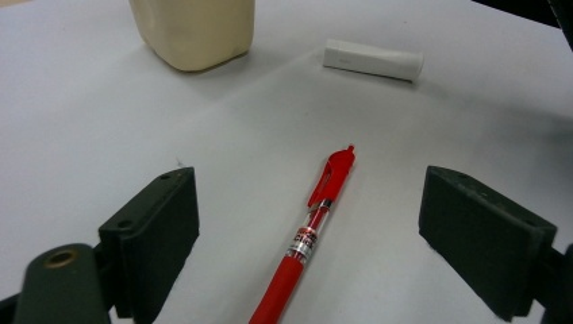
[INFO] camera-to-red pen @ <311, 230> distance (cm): 16.0
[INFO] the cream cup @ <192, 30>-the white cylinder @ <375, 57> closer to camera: cream cup
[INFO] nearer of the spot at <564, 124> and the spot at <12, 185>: spot at <12, 185>
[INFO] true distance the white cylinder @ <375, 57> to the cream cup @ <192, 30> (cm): 15.8
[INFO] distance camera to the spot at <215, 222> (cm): 16.8
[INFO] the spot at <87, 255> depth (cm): 6.2
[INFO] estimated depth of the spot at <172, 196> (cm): 7.9
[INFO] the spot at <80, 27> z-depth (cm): 28.3
